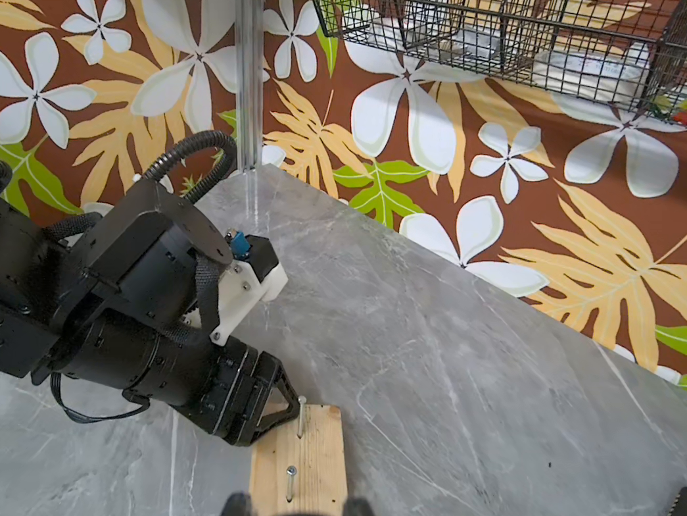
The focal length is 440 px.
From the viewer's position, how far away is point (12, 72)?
0.527 m

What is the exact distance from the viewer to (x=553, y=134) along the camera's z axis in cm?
56.0

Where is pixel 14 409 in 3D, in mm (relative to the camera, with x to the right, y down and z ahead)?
(-328, 140, 399)

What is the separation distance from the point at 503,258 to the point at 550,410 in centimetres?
22.1

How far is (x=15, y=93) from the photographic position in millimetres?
539

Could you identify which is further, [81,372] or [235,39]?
[235,39]

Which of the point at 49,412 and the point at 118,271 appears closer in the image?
the point at 118,271

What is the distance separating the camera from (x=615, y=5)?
47.3 centimetres

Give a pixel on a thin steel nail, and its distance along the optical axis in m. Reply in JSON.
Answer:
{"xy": [291, 477], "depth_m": 0.349}

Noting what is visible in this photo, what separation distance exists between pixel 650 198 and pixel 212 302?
49.4cm

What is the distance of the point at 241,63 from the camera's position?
0.803 meters

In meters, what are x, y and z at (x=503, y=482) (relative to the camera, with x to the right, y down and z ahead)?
(0.143, 0.191, 0.420)

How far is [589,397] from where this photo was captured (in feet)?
1.688

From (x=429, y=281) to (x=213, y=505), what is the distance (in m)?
0.400

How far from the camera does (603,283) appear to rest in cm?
58.6

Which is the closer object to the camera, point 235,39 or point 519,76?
point 519,76

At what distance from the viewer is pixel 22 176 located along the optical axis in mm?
583

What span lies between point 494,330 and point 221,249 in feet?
1.354
